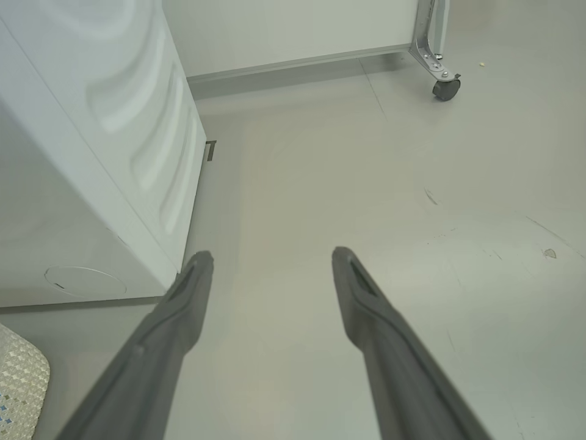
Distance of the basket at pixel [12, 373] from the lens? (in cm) 34.8 cm
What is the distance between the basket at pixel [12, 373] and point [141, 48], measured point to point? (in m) 0.476 m
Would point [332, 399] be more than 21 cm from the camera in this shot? yes
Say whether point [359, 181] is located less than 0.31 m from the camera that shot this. no
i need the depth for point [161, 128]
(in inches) 18.8 in
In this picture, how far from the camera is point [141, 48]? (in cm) 42.6 cm
